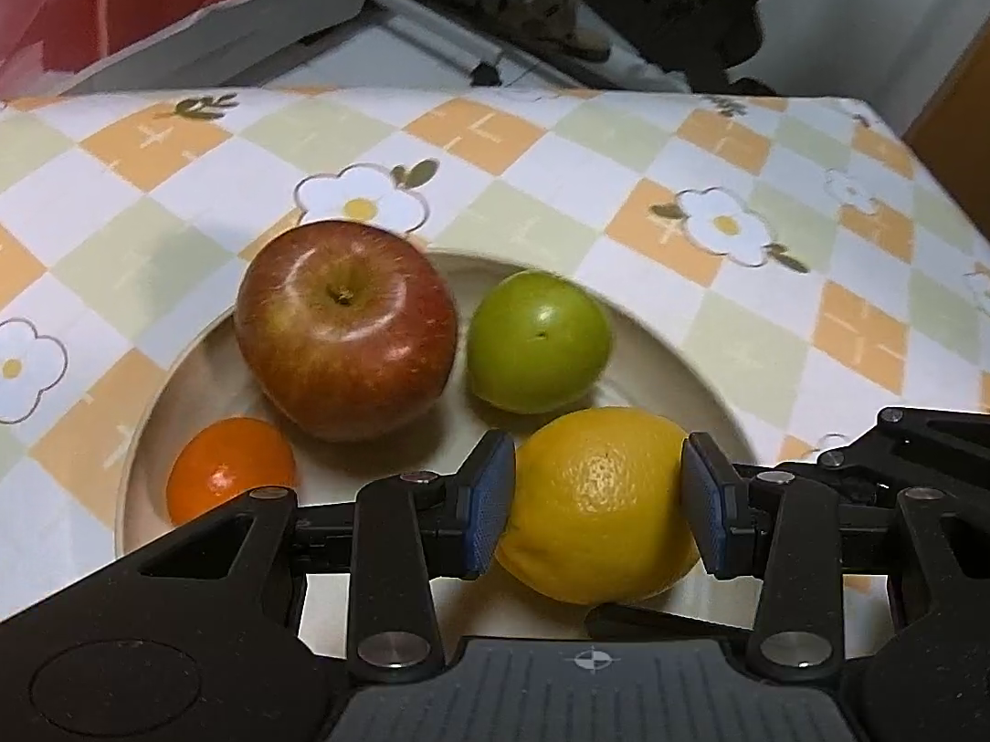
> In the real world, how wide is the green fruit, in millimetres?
roughly 44 mm
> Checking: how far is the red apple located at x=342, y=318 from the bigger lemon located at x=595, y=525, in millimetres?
roughly 83 mm
